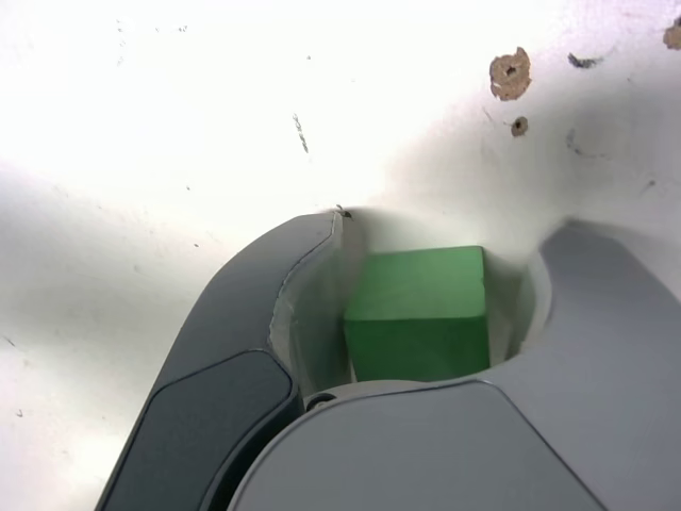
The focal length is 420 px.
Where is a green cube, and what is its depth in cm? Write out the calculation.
Location: (416, 314)
Edge pixels: (344, 318), (487, 311)
Apparent size = √((487 − 344)² + (318 − 311)²) = 143 px
Physical size ≈ 3.9 cm
Distance from the camera = focal length × physical size ÷ apparent size = 420 × 3.9 ÷ 143 = 11.5 cm
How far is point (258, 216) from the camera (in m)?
0.16
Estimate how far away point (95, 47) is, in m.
0.14
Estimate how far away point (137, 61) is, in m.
0.14
